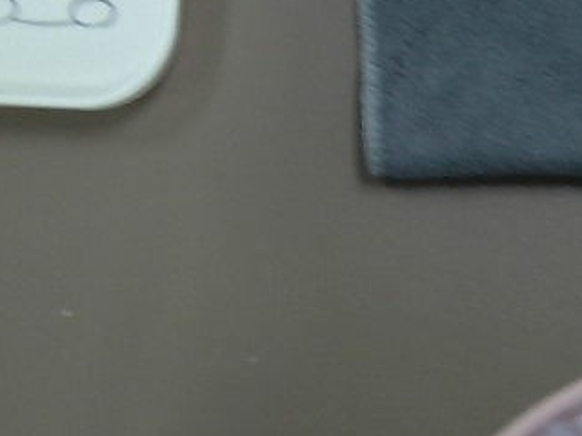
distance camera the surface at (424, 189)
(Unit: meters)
0.316 meters
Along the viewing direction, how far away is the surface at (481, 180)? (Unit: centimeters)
31.2 centimeters
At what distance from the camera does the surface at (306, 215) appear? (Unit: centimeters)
32.4 centimeters
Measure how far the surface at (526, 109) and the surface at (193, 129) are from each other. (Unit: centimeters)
12.9 centimeters
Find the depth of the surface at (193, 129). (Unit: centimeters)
33.8 centimeters
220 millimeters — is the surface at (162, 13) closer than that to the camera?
no
